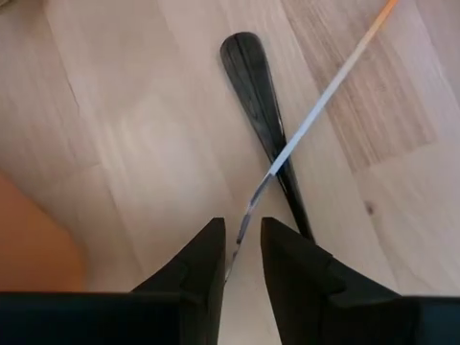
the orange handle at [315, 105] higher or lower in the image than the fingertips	higher
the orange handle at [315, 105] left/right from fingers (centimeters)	right by 3.1
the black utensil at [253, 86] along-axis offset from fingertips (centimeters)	3.1
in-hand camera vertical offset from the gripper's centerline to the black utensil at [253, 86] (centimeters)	up by 4.6
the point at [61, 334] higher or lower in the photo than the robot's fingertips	lower
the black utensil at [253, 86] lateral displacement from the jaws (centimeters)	right by 0.6
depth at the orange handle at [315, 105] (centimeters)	12.3
